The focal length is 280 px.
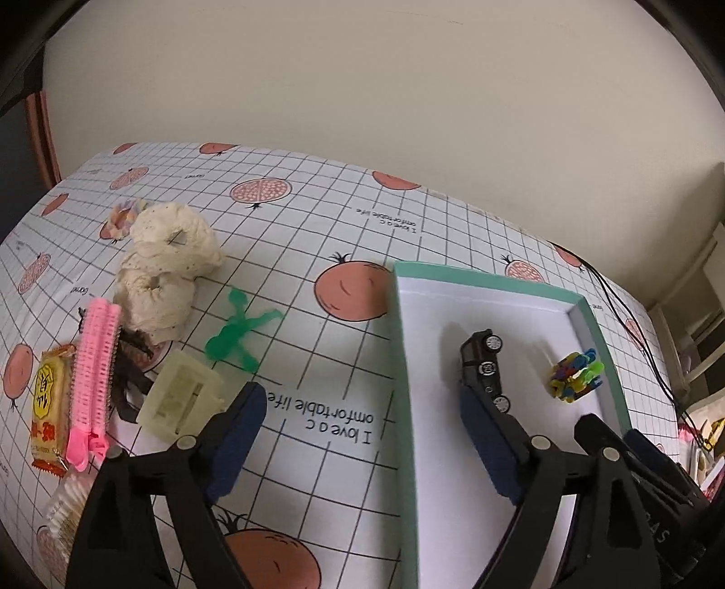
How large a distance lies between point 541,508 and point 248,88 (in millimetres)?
550

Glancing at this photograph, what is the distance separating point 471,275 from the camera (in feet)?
0.72

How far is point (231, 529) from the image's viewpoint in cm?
10.7

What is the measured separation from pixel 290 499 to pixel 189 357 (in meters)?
0.10

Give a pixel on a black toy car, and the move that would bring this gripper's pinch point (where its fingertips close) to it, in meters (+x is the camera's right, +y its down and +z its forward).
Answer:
(483, 369), offset (0.077, 0.002, 0.029)

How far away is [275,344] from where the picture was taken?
0.18m

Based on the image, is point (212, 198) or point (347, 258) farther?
point (212, 198)

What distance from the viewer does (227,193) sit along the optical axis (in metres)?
0.28

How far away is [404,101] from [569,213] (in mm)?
314

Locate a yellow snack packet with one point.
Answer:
[50,408]

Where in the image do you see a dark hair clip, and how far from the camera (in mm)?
(132, 376), 125 mm

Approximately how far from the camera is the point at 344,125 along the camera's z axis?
343 mm

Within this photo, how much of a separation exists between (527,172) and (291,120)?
14.48 inches

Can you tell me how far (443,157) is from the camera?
34.7 cm

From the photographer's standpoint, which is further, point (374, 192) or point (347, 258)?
point (374, 192)

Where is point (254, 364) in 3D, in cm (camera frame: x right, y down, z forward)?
(-6.9, 3.4, 17.0)

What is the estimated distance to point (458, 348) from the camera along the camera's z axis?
20.2 cm

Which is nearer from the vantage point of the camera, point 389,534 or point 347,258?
point 389,534

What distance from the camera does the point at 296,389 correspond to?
167 mm

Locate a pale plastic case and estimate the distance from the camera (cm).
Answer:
(181, 399), 12.3 cm

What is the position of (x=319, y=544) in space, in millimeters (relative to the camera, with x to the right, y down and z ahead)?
(-23, 128, 112)
